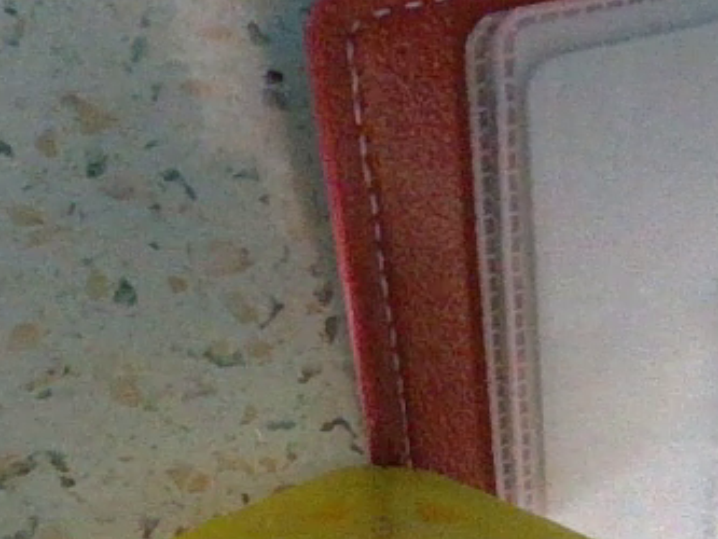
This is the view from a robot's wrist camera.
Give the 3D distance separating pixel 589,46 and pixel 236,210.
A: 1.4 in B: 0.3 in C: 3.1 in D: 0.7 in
A
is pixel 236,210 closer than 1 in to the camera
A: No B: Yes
A
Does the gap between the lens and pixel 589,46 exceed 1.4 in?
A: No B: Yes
B
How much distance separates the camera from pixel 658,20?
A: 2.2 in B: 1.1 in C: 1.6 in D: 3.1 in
D
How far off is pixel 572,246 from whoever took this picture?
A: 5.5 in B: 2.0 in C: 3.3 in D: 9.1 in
C
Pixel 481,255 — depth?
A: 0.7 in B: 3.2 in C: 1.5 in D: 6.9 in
B
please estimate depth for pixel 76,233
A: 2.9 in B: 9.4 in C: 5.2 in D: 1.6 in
A
